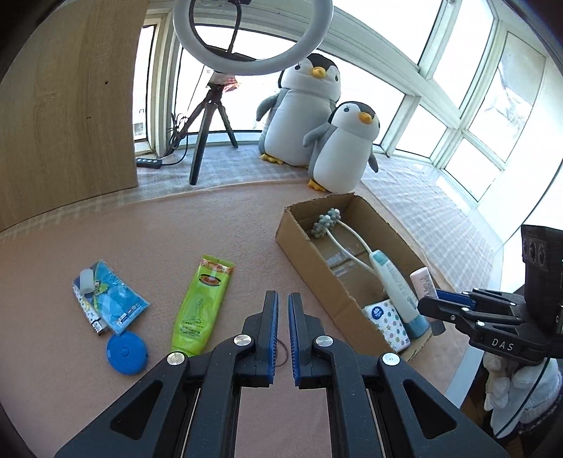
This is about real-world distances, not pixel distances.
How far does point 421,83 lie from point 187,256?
3.170ft

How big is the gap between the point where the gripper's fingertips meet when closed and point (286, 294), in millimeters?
155

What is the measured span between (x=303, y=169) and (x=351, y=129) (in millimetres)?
177

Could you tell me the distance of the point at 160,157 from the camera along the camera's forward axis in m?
0.412

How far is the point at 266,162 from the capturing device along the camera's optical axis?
49.9 centimetres

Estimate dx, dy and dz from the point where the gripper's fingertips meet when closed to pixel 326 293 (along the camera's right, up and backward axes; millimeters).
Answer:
(55, -32, -133)

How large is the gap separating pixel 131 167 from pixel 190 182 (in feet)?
0.403

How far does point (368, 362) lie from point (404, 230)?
48.2cm

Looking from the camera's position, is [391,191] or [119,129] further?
[391,191]

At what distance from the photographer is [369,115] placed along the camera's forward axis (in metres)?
0.344

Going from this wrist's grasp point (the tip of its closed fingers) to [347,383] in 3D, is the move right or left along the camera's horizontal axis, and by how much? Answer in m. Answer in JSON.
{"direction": "right", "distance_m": 0.021}

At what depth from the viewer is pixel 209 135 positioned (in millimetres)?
488

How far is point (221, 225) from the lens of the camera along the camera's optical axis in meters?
0.328

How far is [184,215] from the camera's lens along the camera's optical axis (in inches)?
12.65

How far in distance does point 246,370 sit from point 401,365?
5.7 centimetres

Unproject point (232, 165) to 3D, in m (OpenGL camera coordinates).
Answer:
(-0.113, 0.168, -0.454)

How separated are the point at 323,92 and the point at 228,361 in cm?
50.8

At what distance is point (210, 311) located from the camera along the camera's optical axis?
22.5 cm

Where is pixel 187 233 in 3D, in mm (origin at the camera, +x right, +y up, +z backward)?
(-142, 11, -300)

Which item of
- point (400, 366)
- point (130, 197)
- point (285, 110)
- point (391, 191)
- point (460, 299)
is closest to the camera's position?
point (400, 366)

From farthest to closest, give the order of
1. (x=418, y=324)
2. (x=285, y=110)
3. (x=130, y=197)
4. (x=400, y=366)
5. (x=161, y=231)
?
(x=285, y=110) → (x=130, y=197) → (x=161, y=231) → (x=418, y=324) → (x=400, y=366)

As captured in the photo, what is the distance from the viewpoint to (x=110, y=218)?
10.76 inches

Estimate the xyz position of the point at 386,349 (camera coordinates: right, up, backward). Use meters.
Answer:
(0.114, -0.119, -0.195)

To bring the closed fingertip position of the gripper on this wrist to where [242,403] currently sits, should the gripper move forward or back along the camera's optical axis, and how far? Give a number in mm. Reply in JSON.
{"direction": "forward", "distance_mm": 45}

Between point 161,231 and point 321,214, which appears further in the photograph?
point 321,214

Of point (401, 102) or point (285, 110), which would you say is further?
point (401, 102)

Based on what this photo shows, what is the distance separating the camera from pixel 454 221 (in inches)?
25.80
